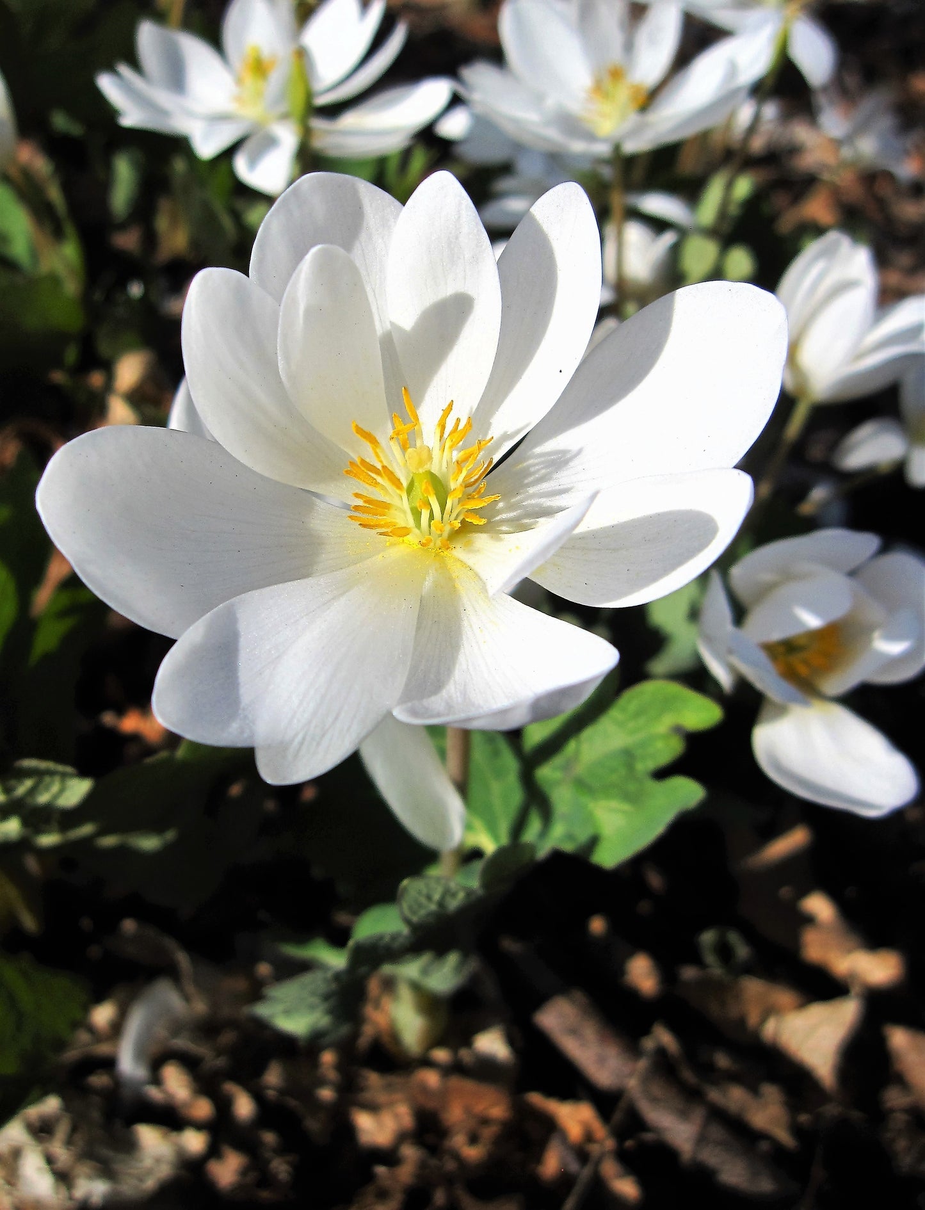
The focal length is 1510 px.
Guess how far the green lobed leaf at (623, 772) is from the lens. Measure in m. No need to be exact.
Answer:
Estimated at 0.13m.
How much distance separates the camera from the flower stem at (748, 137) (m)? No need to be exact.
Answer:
Maybe 0.17m.
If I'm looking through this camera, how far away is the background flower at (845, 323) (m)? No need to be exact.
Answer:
The camera is 0.14m from the background flower at (845, 323).
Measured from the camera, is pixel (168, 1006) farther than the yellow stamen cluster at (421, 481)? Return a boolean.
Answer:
true
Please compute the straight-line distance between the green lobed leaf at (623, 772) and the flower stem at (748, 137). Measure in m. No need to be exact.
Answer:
Around 0.08m.
